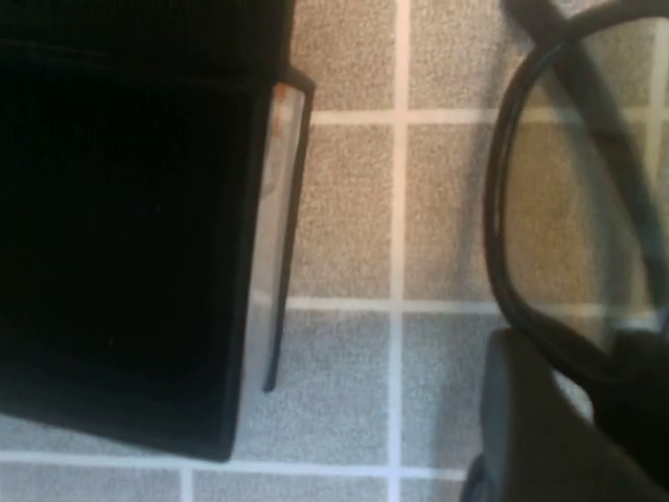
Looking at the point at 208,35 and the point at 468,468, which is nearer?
the point at 208,35

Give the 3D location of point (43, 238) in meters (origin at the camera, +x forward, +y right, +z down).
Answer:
(0.103, -0.046, -0.004)

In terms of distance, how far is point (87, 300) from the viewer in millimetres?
104

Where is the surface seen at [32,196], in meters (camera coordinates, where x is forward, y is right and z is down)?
(0.101, -0.047, -0.011)

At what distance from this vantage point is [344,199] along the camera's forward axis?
0.130 meters

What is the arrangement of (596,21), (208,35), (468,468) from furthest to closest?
(468,468) > (596,21) > (208,35)

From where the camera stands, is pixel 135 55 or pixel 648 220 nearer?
pixel 135 55

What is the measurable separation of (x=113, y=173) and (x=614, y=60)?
9.2 centimetres

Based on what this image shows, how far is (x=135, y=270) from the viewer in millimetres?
102

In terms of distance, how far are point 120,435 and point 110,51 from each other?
0.205 feet

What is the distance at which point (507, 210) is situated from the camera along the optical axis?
126mm

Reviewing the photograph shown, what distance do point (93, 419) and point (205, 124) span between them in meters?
0.054

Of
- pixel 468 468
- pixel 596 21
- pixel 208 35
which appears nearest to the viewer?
pixel 208 35

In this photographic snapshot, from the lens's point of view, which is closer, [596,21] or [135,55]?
[135,55]

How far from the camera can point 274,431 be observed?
14.1 centimetres

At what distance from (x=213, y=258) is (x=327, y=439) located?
0.059 meters

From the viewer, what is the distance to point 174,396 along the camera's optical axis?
4.18 inches

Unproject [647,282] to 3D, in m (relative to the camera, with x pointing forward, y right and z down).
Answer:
(0.126, 0.062, 0.004)

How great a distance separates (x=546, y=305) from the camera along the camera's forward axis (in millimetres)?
129

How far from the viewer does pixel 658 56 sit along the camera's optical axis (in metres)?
0.118

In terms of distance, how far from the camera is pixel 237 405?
0.106 meters

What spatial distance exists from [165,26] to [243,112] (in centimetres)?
1.6

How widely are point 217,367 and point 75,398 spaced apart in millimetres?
26
